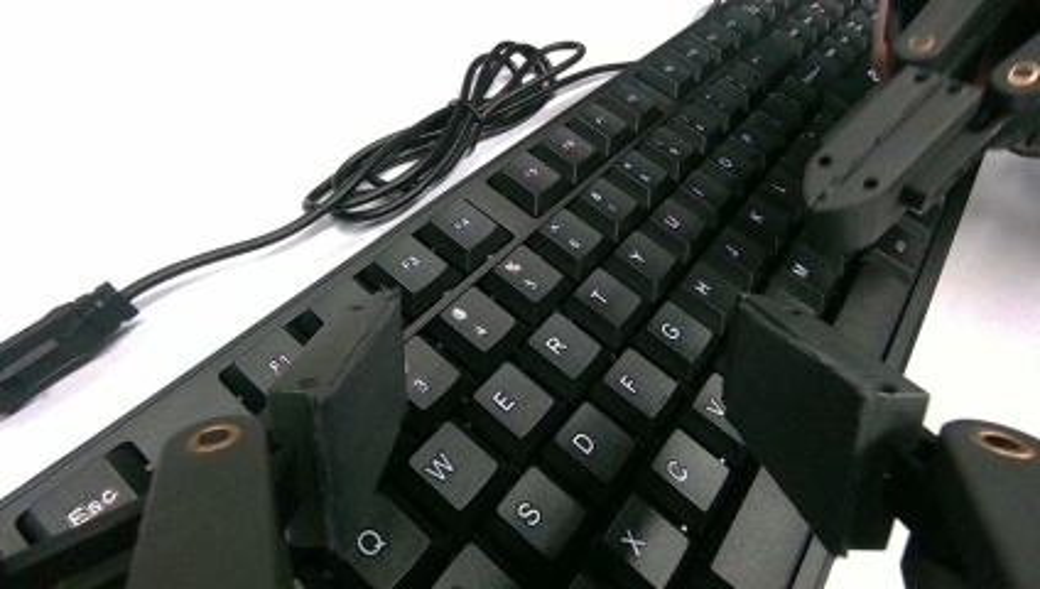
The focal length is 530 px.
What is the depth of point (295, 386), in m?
0.06
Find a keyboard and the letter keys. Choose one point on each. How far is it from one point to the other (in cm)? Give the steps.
Keyboard: pixel (577, 305), depth ≈ 13.4 cm
Letter keys: pixel (577, 379), depth ≈ 12.2 cm
Offset across the image ≈ 1.7 cm
Depth offset = 13.4 − 12.2 = 1.2 cm
Total distance = √(offset across the image² + depth offset²) = √(1.7² + 1.2²) = 2.1 cm
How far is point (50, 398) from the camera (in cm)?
12.0
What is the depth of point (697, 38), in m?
0.22
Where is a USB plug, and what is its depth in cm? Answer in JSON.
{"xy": [60, 334], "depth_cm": 11.9}
